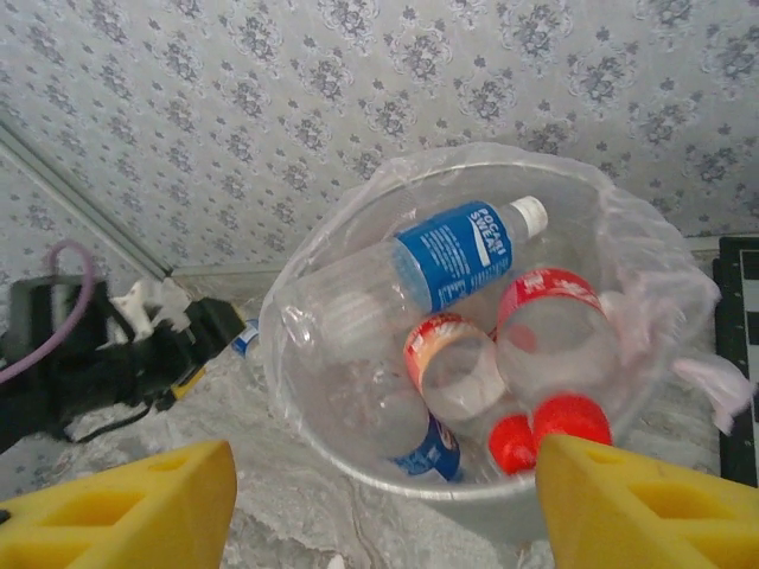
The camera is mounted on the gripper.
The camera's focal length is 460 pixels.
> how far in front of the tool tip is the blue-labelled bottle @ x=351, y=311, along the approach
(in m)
It's 0.207 metres.
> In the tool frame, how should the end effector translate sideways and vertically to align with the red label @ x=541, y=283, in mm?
Aligning the claw with the red label @ x=541, y=283 in the gripper's own frame takes 92 millimetres right and 41 millimetres down.
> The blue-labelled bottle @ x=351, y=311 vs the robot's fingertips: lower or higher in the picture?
In the picture, the blue-labelled bottle @ x=351, y=311 appears higher than the robot's fingertips.
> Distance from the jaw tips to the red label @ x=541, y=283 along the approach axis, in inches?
That'd be 6.8 inches.
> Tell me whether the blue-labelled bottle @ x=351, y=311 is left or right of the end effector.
Left, as far as I can tell.
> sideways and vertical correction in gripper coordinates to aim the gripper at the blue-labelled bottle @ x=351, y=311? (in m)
The sideways and vertical offset from the gripper's axis to the blue-labelled bottle @ x=351, y=311 is 0.020 metres left and 0.078 metres down.
